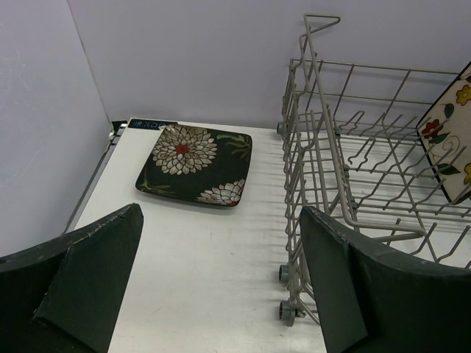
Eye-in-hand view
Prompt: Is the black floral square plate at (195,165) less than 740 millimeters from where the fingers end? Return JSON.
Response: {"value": true}

